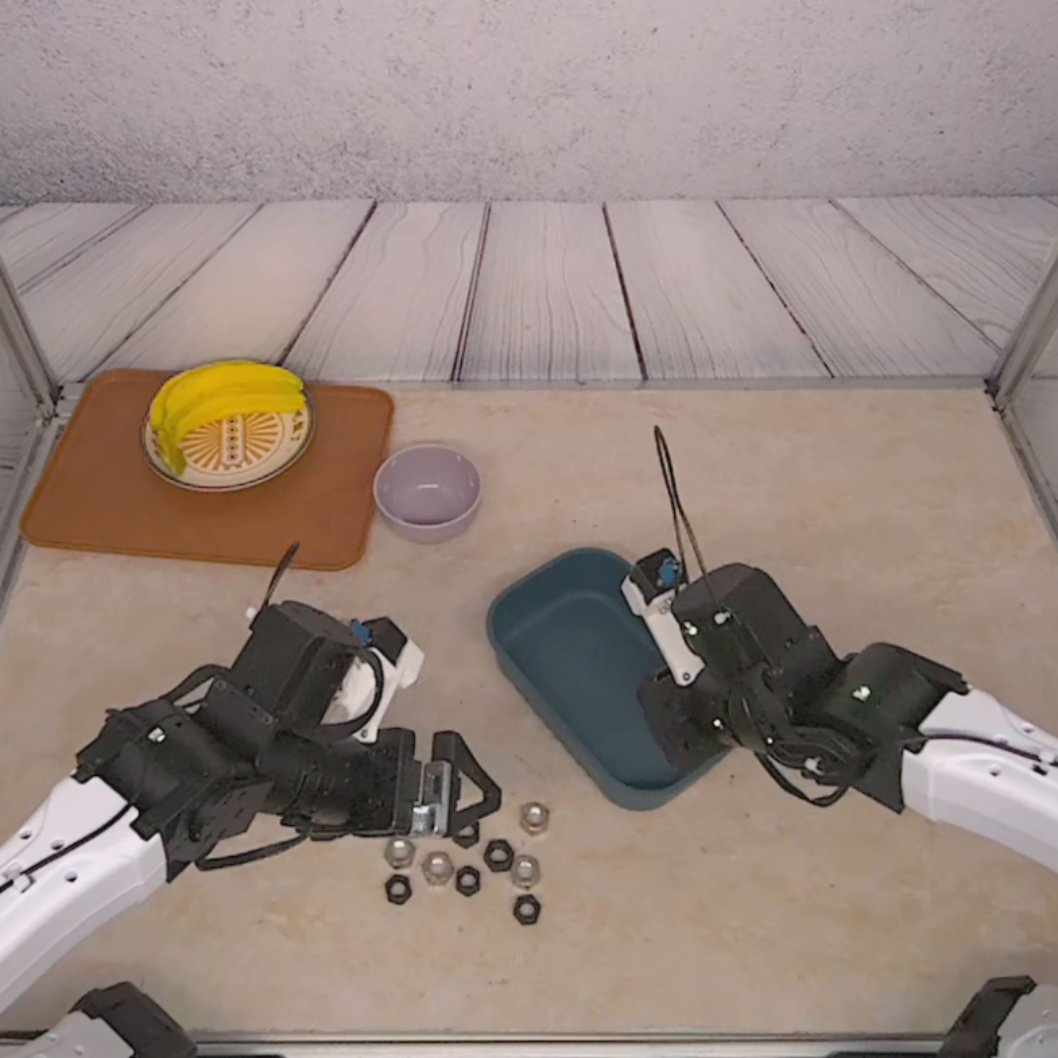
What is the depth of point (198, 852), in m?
0.548
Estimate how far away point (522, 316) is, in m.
1.185
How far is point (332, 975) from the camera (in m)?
0.815
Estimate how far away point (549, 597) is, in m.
1.008
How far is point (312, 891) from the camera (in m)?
0.858
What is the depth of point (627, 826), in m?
0.886
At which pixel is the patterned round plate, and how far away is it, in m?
(237, 453), 1.158 m
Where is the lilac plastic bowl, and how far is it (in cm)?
(423, 492), 109.0 cm
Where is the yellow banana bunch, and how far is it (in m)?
(185, 398), 1.151 m
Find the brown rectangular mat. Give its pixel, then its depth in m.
(99, 485), 1.129 m
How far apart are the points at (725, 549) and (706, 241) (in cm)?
33.6
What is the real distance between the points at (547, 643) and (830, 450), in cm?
42.9
